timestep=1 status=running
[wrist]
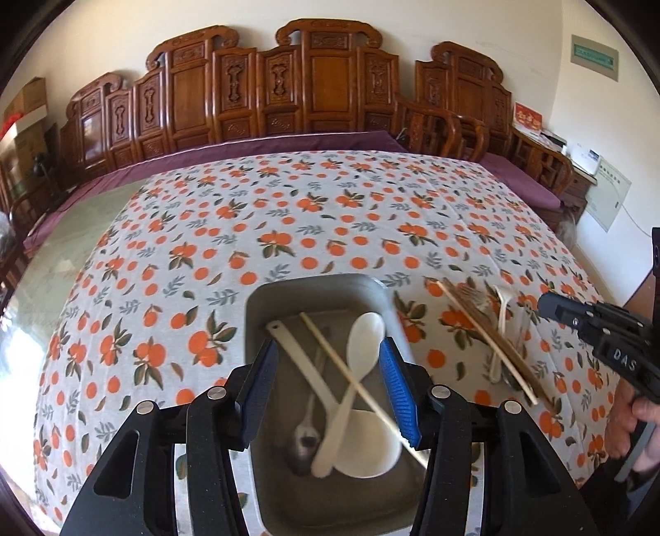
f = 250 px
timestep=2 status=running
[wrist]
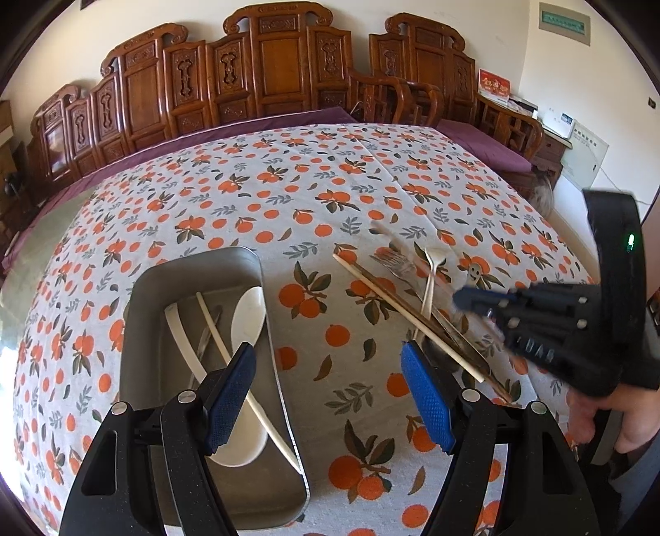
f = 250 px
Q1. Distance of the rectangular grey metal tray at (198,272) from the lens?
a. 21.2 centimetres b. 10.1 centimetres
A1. a. 21.2 centimetres

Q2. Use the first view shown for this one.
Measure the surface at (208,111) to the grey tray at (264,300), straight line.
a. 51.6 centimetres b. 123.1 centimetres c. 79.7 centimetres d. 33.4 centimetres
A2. b. 123.1 centimetres

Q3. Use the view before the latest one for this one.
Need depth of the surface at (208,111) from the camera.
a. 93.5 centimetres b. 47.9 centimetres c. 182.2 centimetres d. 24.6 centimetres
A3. a. 93.5 centimetres

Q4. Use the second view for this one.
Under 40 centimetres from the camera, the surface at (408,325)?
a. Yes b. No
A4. a. Yes

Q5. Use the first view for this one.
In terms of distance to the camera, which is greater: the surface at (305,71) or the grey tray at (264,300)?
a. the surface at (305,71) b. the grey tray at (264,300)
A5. a. the surface at (305,71)

